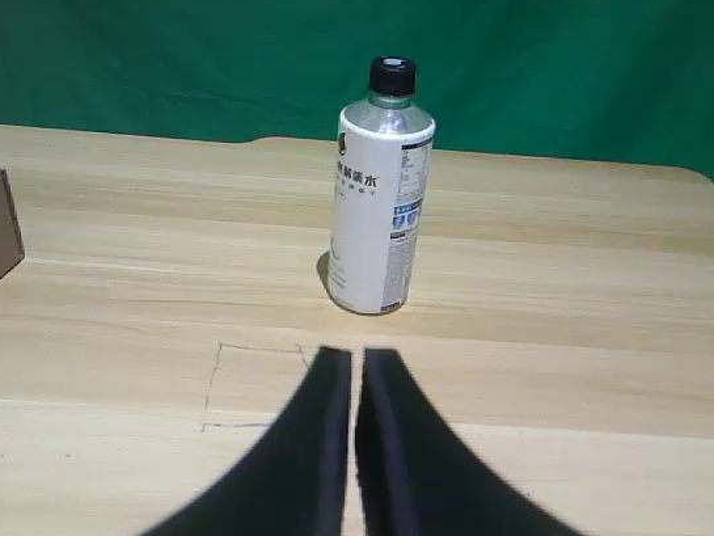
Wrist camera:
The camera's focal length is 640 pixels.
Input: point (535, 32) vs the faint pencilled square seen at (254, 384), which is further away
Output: Point (535, 32) is the more distant one.
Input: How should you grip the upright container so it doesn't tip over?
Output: Around the middle of its body, keeping it upright.
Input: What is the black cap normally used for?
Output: It closes the container so the contents don't spill.
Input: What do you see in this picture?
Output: A white bottle with a black cap stands on a light wooden table in front of a green cloth, with a roughly drawn outline on the wood and dark gripper fingers in the foreground.
